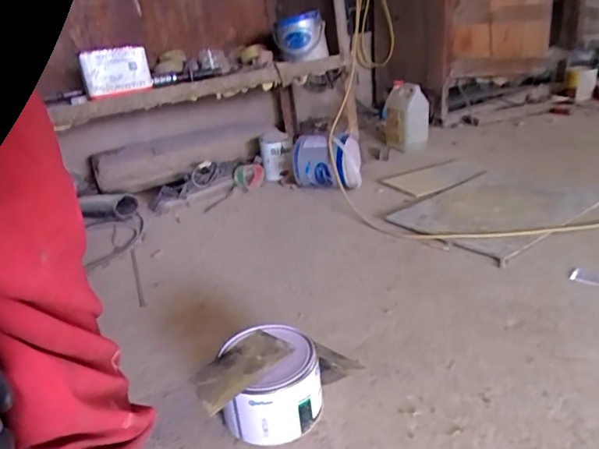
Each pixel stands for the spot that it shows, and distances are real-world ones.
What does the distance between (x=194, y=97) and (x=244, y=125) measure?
1.263 ft

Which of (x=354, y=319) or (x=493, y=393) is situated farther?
(x=354, y=319)

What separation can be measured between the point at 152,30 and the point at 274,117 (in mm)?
572

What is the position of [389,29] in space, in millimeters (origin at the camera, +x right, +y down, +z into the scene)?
(421, -913, 2325)

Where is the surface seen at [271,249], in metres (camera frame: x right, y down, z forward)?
(-0.068, 0.059, 1.197)

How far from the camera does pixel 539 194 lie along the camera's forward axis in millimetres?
1247

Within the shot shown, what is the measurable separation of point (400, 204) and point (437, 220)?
173mm

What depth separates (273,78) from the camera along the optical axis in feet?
5.216

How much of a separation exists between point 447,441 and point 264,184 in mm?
1106

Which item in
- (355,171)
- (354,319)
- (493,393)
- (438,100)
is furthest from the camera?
(438,100)

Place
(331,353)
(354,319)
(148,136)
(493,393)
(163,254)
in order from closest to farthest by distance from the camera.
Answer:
1. (493,393)
2. (331,353)
3. (354,319)
4. (163,254)
5. (148,136)

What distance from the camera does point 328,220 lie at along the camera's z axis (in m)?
1.291

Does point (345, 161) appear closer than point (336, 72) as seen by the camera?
Yes

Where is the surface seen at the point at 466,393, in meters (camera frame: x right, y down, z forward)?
(0.228, 0.230, 0.677)

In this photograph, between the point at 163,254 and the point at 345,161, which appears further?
the point at 345,161

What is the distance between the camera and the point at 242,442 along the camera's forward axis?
629mm

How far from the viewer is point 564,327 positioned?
2.536ft

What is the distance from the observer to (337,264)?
106.3 cm

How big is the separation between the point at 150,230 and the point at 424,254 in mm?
739

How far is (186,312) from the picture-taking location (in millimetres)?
958

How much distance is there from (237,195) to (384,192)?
0.445 metres

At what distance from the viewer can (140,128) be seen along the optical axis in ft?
5.739

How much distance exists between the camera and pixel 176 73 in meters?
1.616
